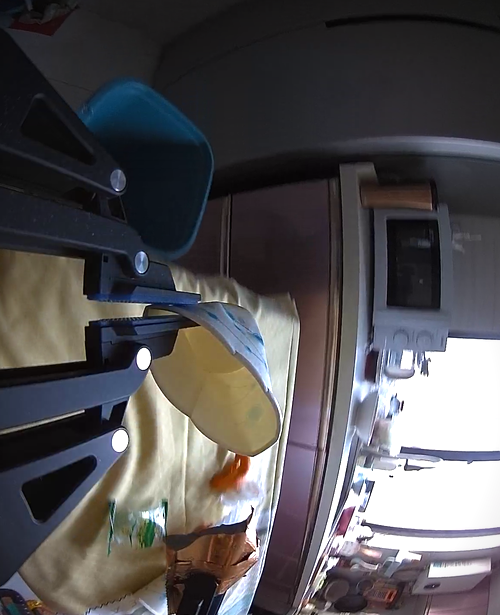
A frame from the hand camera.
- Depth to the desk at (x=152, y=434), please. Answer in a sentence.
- In camera coordinates, the desk at (x=152, y=434) has a depth of 20.7 centimeters.
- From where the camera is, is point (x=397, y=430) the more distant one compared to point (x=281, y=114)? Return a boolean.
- True
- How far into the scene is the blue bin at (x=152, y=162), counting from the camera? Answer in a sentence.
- Measured from the camera, the blue bin at (x=152, y=162) is 35.5 centimeters away.
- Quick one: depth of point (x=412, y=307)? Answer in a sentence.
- The distance from the camera to point (x=412, y=307) comes out to 64.7 centimeters.
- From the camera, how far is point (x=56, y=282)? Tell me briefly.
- The image puts point (x=56, y=282) at a depth of 13.9 centimeters.
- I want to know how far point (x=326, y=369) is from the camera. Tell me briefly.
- The z-distance from the camera to point (x=326, y=369) is 62.5 centimeters.
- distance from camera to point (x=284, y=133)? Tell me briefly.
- Point (x=284, y=133) has a depth from the camera of 53.9 centimeters.
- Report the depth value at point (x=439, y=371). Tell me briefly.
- Point (x=439, y=371) lies at roughly 100.8 centimeters from the camera.
